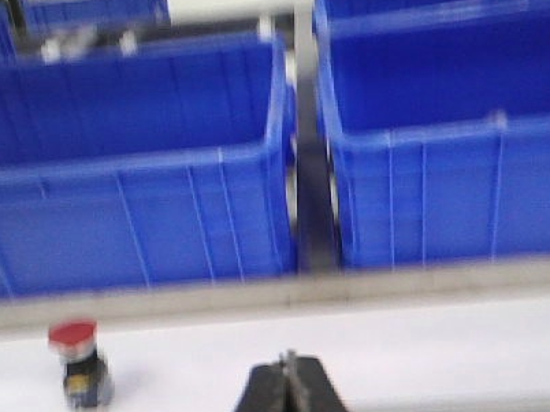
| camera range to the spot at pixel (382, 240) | 62 cm |
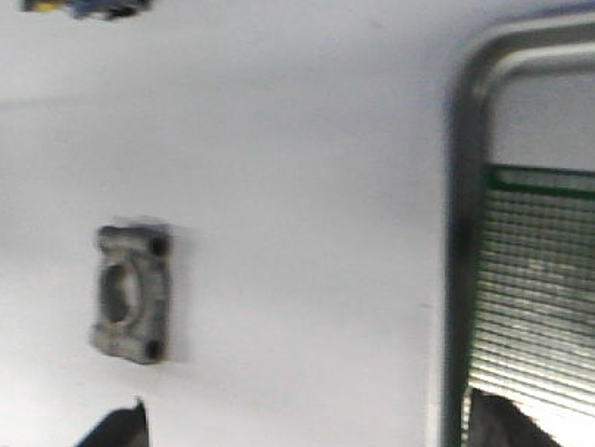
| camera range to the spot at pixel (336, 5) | 22 cm |
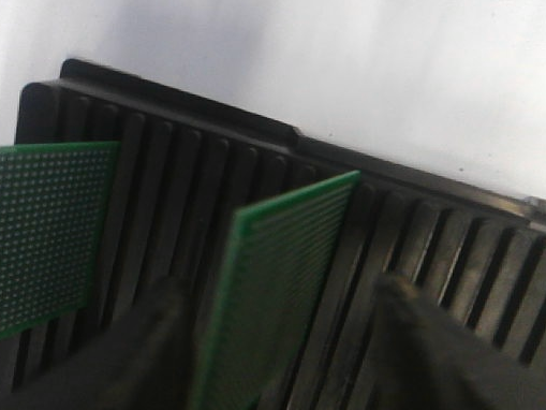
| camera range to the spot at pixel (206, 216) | 17 cm |
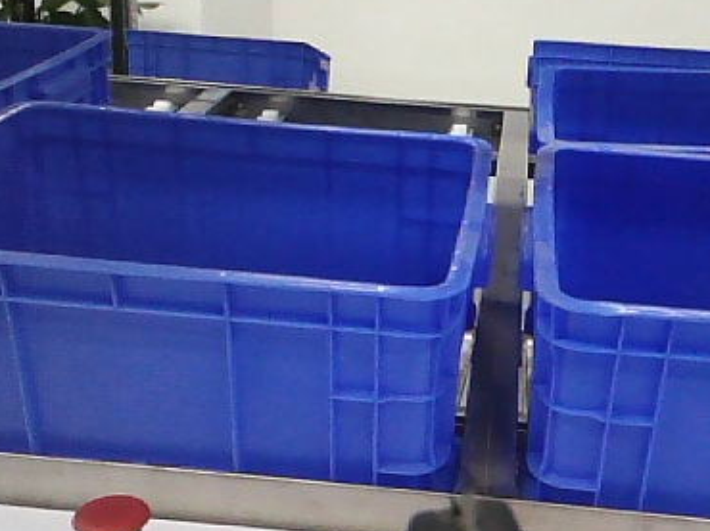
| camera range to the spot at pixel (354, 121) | 150 cm |
